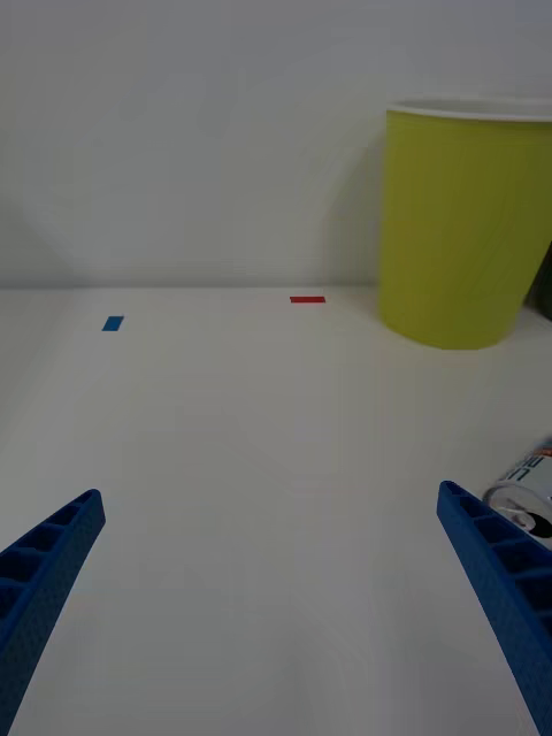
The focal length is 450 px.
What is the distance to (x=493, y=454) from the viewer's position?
0.37 m

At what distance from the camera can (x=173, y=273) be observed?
61.8cm

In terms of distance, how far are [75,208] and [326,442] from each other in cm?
43.7

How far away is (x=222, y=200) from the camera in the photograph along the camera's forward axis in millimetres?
564

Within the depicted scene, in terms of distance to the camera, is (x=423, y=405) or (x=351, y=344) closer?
(x=423, y=405)

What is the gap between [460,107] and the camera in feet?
1.66

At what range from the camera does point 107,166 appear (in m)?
0.54

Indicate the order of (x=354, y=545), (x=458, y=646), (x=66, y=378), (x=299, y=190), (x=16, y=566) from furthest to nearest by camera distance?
(x=299, y=190) → (x=66, y=378) → (x=354, y=545) → (x=458, y=646) → (x=16, y=566)

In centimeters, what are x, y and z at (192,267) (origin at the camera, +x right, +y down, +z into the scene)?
(-11.1, -14.0, 61.3)

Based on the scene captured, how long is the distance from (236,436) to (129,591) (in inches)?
5.87

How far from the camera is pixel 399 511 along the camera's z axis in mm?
315

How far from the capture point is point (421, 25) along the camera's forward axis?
0.47m

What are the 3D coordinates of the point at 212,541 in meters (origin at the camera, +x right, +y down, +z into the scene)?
(-0.040, 0.110, 0.289)

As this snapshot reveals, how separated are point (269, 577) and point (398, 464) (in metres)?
0.14

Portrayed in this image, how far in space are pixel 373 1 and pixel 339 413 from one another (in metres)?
0.42

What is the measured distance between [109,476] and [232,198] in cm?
37.8

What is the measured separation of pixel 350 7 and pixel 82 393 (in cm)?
47.4

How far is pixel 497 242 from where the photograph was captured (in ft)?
1.38

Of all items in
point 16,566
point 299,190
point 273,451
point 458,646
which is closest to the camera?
point 16,566

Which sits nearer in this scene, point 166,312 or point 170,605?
point 170,605

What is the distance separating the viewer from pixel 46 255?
59.8 cm

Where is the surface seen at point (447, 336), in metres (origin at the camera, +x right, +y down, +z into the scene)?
(0.190, -0.037, 0.492)

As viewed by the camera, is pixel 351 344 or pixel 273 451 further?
pixel 351 344
